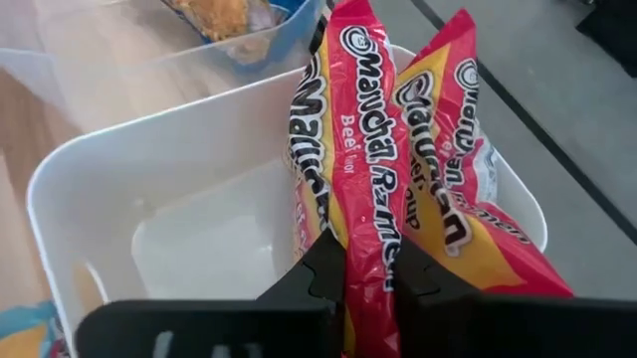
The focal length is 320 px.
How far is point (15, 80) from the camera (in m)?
0.22
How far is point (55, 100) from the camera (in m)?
0.22
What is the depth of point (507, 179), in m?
0.16
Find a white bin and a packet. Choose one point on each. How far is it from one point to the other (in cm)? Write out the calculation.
White bin: at (160, 194), depth ≈ 19.2 cm
Packet: at (348, 138), depth ≈ 10.7 cm
Difference across the image ≈ 10.9 cm
Depth difference = 19.2 − 10.7 = 8.5 cm
Distance = √(difference across the image² + depth difference²) = √(10.9² + 8.5²) = 13.8 cm
